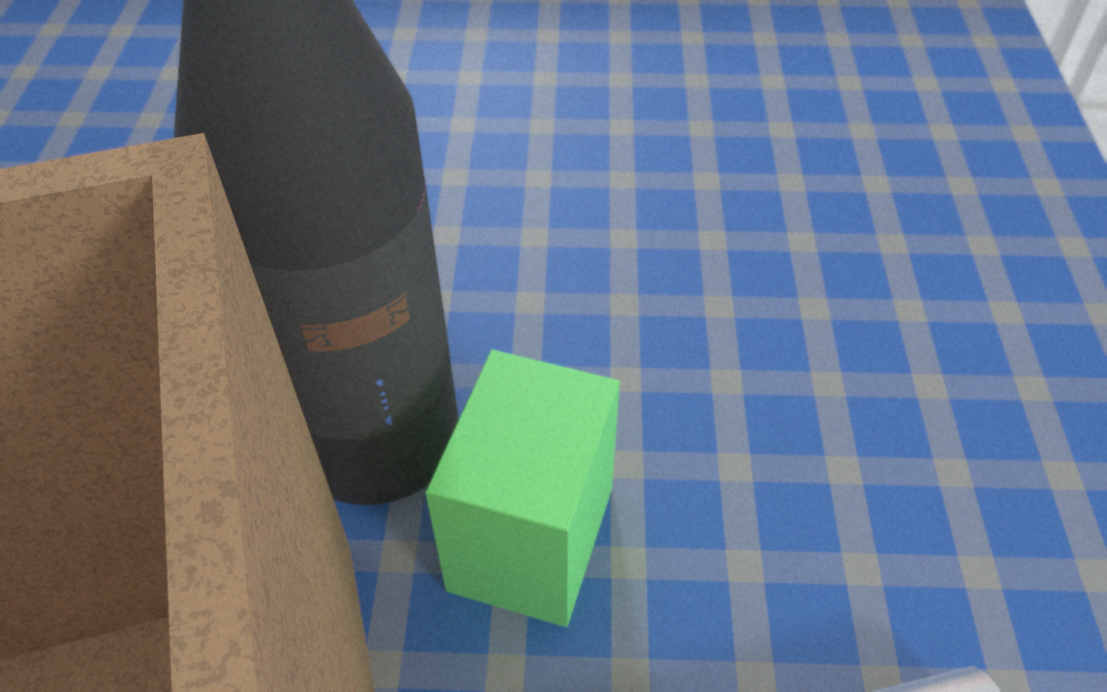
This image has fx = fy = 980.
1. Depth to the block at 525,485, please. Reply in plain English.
Close to 26.6 cm.
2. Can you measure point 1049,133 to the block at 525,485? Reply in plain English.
Roughly 33.7 cm in a straight line.
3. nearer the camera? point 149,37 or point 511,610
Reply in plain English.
Point 511,610, I think.
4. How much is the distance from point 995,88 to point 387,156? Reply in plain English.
I'd say 36.5 cm.
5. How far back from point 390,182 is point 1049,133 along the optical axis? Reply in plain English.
Close to 21.8 cm.
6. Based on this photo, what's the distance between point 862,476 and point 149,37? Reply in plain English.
approx 42.0 cm
